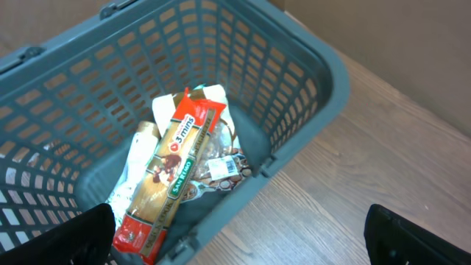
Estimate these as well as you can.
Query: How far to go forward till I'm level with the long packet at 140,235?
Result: 19.9 cm more.
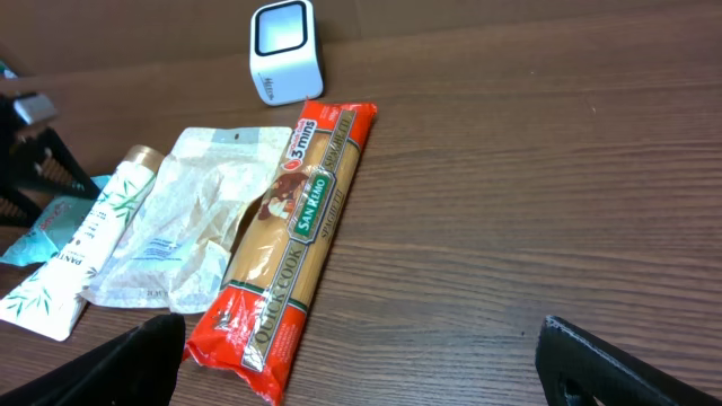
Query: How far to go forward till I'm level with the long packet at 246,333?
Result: 13.0 cm more.
